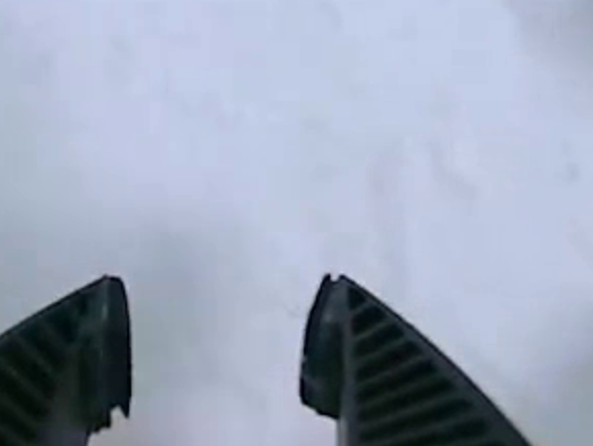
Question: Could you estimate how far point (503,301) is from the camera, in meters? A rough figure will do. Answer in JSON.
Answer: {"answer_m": 0.18}

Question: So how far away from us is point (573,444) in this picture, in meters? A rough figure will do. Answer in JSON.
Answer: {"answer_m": 0.17}

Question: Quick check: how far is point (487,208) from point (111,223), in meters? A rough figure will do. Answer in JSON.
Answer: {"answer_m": 0.08}

